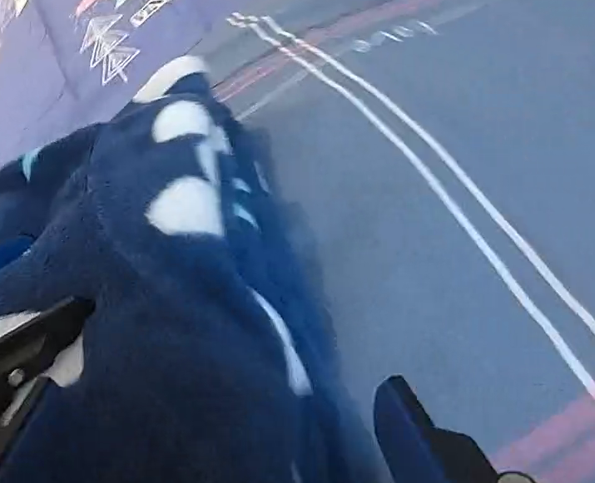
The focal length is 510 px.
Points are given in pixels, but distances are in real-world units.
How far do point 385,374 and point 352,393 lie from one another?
0.01m

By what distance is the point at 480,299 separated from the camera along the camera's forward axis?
0.17m

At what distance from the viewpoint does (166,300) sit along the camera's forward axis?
14.9 cm

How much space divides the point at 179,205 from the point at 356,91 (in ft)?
0.52

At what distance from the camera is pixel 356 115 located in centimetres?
27.5

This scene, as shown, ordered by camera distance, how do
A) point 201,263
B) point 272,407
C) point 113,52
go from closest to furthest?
point 272,407 → point 201,263 → point 113,52

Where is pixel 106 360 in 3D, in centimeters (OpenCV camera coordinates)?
(-5.6, 3.5, 14.0)

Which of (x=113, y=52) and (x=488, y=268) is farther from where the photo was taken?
(x=113, y=52)

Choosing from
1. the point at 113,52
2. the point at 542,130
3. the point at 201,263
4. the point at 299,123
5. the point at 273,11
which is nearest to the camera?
the point at 201,263

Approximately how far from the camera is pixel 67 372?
147 mm

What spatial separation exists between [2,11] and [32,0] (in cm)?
11.4

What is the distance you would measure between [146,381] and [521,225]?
142 mm

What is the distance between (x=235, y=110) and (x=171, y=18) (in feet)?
1.87

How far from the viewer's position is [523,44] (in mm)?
275

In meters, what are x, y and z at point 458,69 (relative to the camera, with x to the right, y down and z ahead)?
(0.095, -0.098, 0.274)

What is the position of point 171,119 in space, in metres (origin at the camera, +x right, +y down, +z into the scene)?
(-0.056, -0.056, 0.222)

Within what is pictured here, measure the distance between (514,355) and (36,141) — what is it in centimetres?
93.5

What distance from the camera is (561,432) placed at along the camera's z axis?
12.5 cm

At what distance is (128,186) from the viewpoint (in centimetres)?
19.1

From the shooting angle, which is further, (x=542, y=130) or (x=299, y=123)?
(x=299, y=123)

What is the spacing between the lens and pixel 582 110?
216mm

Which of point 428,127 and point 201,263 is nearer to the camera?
point 201,263

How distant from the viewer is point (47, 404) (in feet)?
0.32
